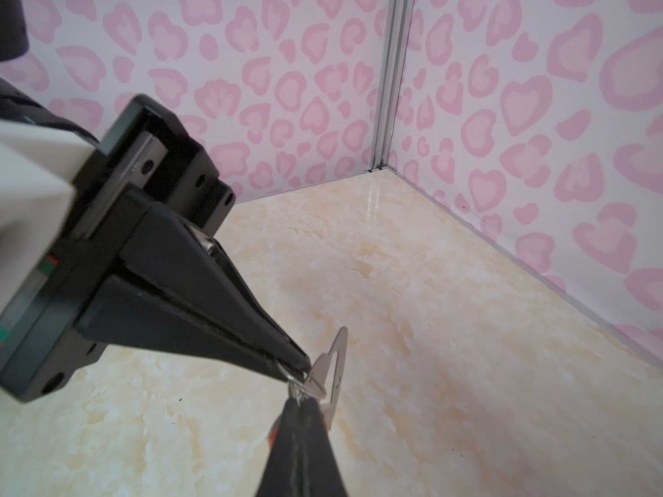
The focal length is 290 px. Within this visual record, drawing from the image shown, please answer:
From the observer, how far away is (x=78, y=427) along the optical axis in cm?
26.6

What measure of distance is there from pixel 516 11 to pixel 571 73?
11.9 cm

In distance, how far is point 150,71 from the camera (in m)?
0.477

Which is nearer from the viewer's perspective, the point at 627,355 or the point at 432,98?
the point at 627,355

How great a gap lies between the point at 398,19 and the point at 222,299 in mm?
686

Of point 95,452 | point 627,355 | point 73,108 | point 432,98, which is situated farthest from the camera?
point 432,98

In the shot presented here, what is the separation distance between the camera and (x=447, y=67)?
54.9cm

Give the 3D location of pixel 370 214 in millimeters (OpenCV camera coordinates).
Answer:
(72, -62, 567)

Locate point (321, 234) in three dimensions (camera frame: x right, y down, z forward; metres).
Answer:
(-0.021, -0.023, 0.514)

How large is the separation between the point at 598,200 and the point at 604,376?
0.653ft

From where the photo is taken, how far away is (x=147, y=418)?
27.7 cm

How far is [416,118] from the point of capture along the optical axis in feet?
2.110

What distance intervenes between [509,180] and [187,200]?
0.515 meters

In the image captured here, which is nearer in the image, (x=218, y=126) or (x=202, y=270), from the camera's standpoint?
(x=202, y=270)

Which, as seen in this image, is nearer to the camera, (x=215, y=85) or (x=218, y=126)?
(x=215, y=85)

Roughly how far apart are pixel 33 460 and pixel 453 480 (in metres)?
0.394

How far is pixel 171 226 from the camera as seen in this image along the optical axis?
0.295 ft

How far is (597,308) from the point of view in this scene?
42.7 cm

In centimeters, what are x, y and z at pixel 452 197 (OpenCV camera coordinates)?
(23.7, -9.4, 60.3)

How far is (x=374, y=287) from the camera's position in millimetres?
428

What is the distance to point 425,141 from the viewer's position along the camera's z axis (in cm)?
63.4

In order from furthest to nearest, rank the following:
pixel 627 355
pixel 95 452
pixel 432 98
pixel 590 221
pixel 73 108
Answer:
pixel 432 98
pixel 73 108
pixel 590 221
pixel 627 355
pixel 95 452

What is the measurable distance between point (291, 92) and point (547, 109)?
0.436 metres
